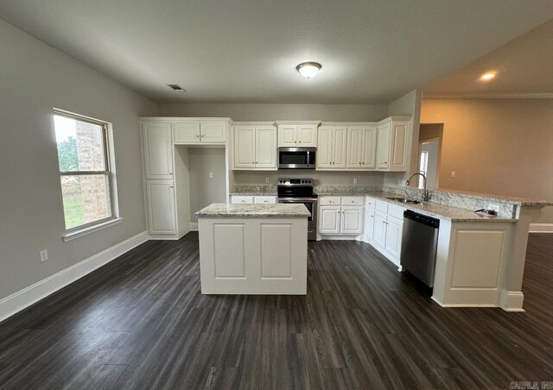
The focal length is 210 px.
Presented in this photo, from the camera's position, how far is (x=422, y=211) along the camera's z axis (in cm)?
252

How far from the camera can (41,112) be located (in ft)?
7.65

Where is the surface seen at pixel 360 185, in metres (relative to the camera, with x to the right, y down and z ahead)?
(1.90, -0.22, 4.78)

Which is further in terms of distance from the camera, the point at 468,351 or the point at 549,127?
the point at 549,127

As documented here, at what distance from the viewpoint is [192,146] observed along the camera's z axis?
4434mm

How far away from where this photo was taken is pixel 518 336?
1.82 meters

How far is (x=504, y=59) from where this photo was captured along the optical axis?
2885 mm

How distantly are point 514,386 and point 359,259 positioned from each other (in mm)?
2026

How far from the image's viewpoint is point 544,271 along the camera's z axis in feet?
9.67

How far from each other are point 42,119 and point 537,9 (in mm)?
4898

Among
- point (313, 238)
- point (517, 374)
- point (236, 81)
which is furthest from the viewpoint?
point (313, 238)

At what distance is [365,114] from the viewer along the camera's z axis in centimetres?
466

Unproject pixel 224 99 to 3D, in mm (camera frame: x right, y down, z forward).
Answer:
(-1068, -1950, 4328)

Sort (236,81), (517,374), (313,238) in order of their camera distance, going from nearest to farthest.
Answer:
(517,374) → (236,81) → (313,238)

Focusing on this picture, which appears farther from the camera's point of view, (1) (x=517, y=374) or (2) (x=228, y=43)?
(2) (x=228, y=43)

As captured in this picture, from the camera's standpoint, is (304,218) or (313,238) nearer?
(304,218)

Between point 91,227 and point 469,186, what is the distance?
23.7 ft

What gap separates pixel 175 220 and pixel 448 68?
506cm

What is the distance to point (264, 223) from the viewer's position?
2311mm

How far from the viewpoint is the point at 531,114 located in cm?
448

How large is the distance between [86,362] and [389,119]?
495 cm

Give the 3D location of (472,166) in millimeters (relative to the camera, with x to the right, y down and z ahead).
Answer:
(4339, -642, 4699)

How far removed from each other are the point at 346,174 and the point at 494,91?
3.19 metres
